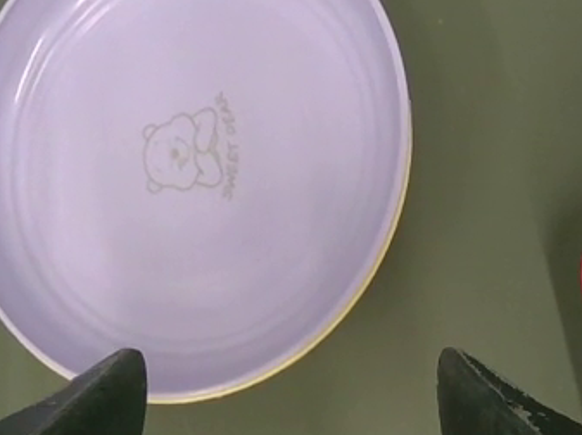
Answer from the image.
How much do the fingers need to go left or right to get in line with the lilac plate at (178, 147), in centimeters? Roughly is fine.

left: 5

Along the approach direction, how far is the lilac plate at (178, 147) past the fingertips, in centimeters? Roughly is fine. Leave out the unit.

15

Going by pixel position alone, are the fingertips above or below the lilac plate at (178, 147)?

below

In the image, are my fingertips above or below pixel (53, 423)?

above

